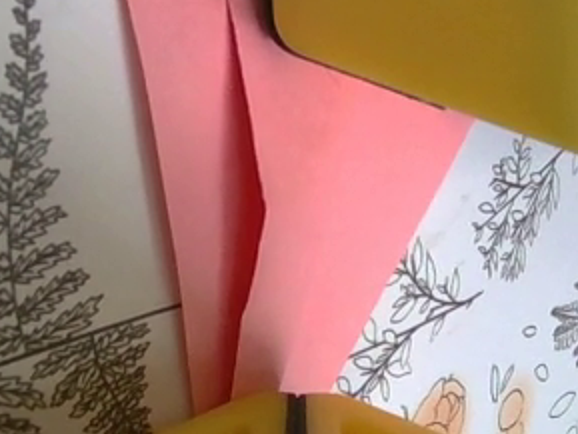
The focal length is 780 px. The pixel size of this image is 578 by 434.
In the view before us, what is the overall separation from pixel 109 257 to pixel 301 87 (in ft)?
0.100

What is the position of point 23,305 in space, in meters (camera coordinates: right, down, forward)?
(-0.025, 0.008, 0.072)

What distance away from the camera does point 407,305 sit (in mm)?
118

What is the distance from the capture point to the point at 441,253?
0.122 metres

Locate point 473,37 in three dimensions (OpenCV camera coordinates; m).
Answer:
(0.016, -0.016, 0.067)

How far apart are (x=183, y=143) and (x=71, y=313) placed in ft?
0.067

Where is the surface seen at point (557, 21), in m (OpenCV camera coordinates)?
(0.022, -0.016, 0.062)

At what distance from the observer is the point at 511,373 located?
0.146 m

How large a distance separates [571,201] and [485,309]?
0.110 feet

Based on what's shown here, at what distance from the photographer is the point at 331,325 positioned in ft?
0.343

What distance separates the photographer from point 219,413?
0.086 m

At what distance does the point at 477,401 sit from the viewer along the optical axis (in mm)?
139

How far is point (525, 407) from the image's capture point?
0.504 feet

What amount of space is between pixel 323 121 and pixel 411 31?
2.6 centimetres

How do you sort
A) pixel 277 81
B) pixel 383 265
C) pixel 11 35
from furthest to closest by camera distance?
pixel 383 265 → pixel 277 81 → pixel 11 35

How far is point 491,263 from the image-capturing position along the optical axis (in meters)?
0.134

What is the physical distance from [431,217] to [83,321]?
0.195 ft

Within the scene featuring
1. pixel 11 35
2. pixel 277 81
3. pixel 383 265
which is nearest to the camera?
pixel 11 35

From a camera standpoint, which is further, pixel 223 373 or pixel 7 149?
pixel 223 373

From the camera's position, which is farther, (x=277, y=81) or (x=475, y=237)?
(x=475, y=237)

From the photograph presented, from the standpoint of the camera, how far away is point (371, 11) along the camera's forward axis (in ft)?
0.242

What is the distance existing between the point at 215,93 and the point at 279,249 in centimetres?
2.2
